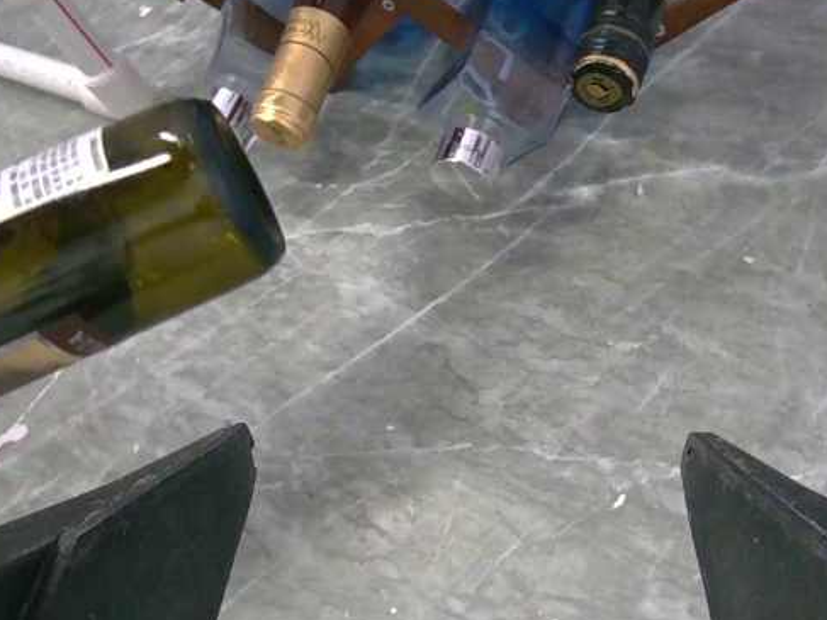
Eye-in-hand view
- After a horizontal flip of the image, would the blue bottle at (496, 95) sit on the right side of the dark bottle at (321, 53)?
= no
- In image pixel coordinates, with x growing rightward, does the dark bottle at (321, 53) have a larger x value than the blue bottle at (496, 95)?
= no
